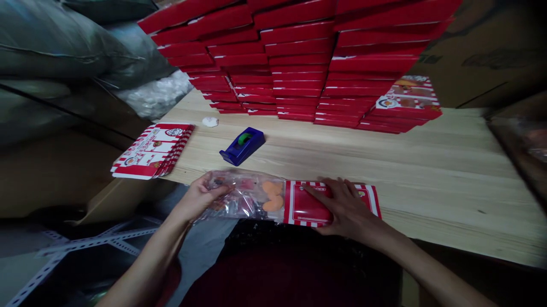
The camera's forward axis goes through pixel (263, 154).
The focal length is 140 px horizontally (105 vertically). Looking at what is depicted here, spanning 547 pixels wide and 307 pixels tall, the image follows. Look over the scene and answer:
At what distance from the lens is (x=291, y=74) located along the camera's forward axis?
331mm

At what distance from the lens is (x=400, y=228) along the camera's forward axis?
0.293 metres

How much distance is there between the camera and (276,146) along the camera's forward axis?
433 millimetres

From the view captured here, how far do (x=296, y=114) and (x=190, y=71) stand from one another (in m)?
0.353

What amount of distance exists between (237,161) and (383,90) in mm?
415

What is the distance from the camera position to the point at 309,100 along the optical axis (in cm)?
40.0

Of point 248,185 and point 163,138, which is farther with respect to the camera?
point 163,138

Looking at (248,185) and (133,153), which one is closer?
(248,185)

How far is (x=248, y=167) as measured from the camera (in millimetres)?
417

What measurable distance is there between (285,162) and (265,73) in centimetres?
32.0

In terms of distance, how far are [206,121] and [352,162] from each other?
21.28 inches

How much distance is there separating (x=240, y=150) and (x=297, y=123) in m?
0.253

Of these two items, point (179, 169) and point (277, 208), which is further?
point (179, 169)

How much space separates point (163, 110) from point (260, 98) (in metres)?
0.701

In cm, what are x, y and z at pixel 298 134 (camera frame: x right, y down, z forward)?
(11.7, -8.9, 45.4)

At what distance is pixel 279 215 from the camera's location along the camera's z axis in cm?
31.3

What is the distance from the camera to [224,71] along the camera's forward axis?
0.374 m

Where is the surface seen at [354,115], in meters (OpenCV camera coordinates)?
(0.262, -0.150, 0.393)

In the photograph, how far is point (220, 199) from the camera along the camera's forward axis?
29.6 cm

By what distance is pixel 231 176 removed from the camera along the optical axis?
34.8cm

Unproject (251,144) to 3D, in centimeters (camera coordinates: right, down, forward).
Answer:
(-3.7, -3.9, 40.4)
